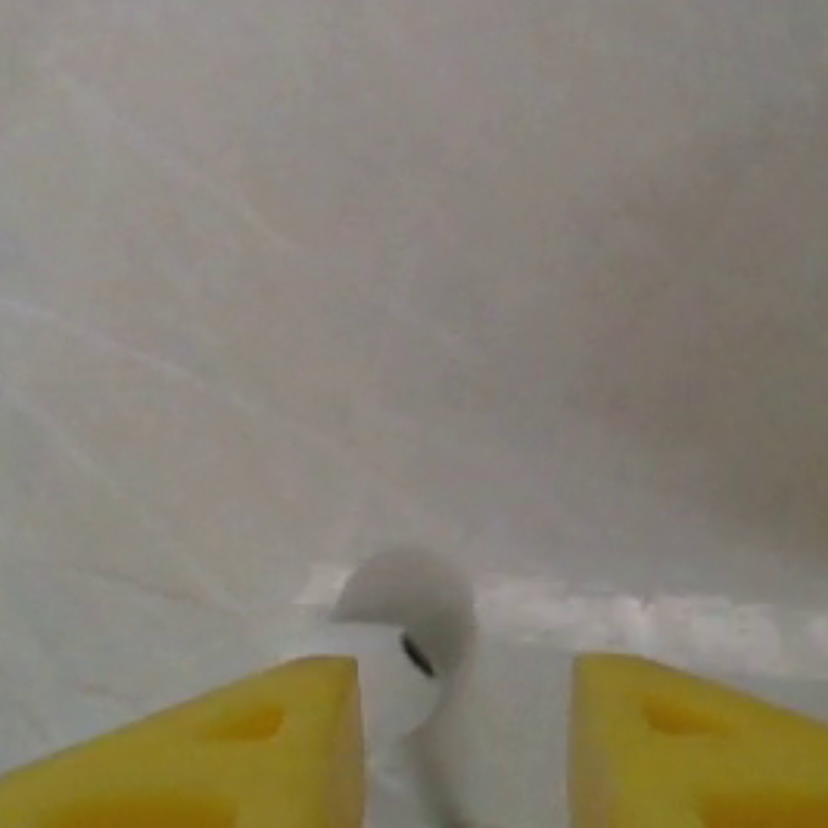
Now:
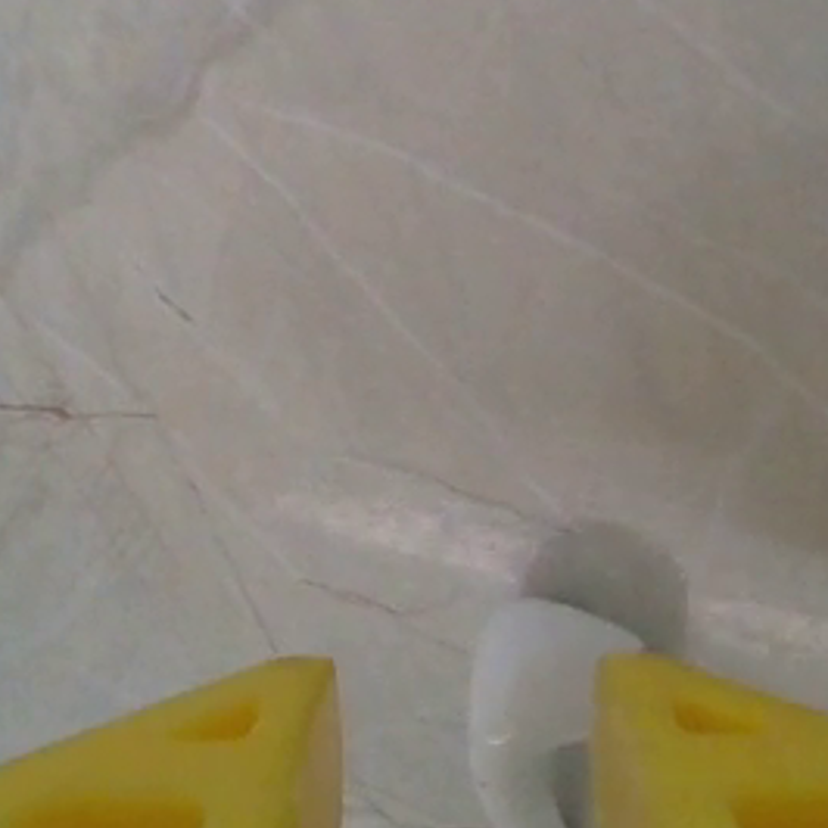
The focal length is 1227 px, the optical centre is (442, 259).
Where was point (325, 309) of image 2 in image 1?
[24, 447]
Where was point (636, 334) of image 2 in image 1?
[247, 445]
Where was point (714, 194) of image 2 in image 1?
[275, 326]
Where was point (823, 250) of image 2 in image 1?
[360, 363]
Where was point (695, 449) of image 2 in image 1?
[310, 535]
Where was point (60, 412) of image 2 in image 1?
out of view
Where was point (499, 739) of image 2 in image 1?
hidden
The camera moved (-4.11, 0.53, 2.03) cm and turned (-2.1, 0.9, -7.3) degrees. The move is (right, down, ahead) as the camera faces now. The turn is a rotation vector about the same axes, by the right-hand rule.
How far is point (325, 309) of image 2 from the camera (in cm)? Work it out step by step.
Match in image 1: (24, 447)
Lens distortion: small
Corrected for the turn = (24, 447) rotated by (2.1, -0.9, 7.3) degrees = (-14, 346)
Parallax in x = -14 - 325 = -339 px
Pixels from centre = -14 - 442 = -456 px
Depth = (focal length × move right - pixels from centre × move ahead) / parallax = (1227 × (-4.11) - (-456) × 2.03) / (-339) = (-5042.97 - (-925.68)) / (-339) = -4117.29 / (-339) = 12.1 cm
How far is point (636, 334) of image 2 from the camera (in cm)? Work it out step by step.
Match in image 1: (247, 445)
Lens distortion: small
Corrected for the turn = (247, 445) rotated by (2.1, -0.9, 7.3) degrees = (209, 372)
Parallax in x = 209 - 636 = -427 px
Pixels from centre = 209 - 442 = -233 px
Depth = (focal length × move right - pixels from centre × move ahead) / parallax = (1227 × (-4.11) - (-233) × 2.03) / (-427) = (-5042.97 - (-472.99)) / (-427) = -4569.98 / (-427) = 10.7 cm
